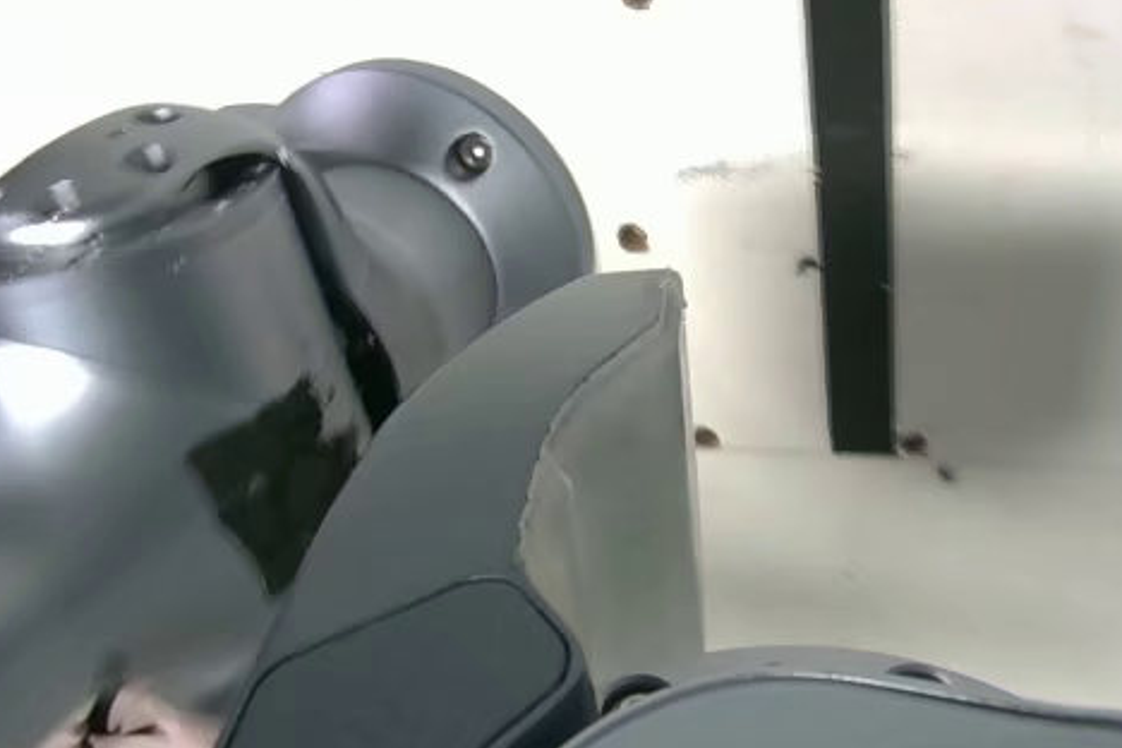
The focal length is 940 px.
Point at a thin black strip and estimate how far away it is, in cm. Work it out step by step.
Location: (849, 185)
Opposite edges: (817, 189), (891, 187)
Apparent size = sqrt((891 - 817)^2 + (189 - 187)^2) = 74 px
Actual size ≈ 1.9 cm
Depth = focal length * actual size / apparent size = 940 * 1.9 / 74 = 24.1 cm
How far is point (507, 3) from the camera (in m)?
0.239
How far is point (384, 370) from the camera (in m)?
0.212
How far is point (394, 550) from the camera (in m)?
0.078
